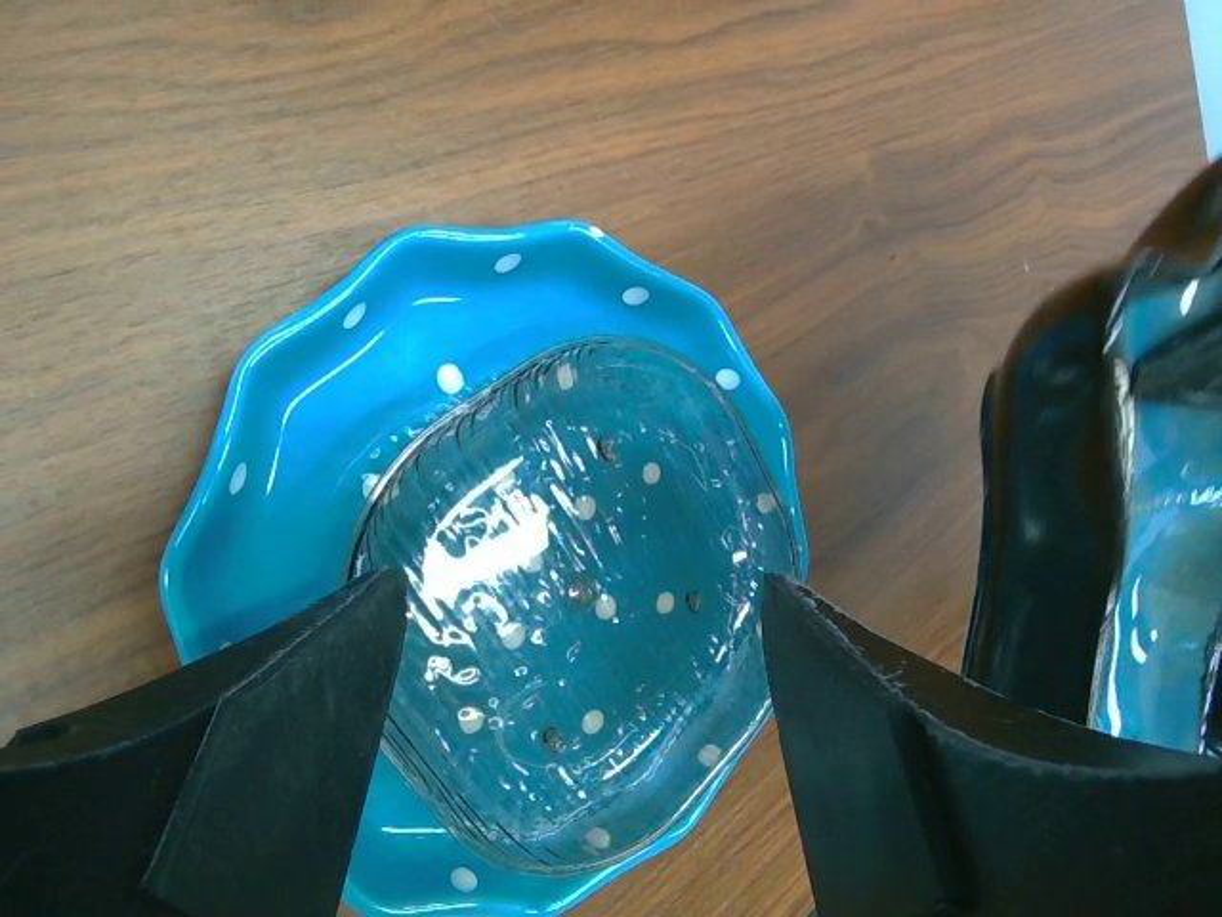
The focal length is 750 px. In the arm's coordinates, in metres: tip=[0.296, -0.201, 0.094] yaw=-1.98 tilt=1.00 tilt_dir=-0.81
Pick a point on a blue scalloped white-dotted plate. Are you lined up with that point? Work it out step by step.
Blue scalloped white-dotted plate: at (443, 310)
Going straight down, the gripper lands at: (467, 563)
Gap right in the picture ≈ -0.003 m
Gap up in the picture ≈ 0.072 m
Picture right, in the arm's axes = (cos(yaw), sin(yaw)) = (cos(-1.98), sin(-1.98)) = (-0.398, -0.917)
Picture up, in the arm's axes = (-sin(yaw), cos(yaw)) = (0.917, -0.398)
Move = gap right · picture right + gap up · picture up = -0.003 · (-0.398, -0.917) + 0.072 · (0.917, -0.398) = (0.067, -0.026) m
New position = tip + move = (0.296, -0.201) + (0.067, -0.026) = (0.363, -0.227) m
Distance to move = √(0.067² + (-0.026)²) = 0.072 m
Lined up (within 0.02 m)? 0.072 ≥ 0.02, so no
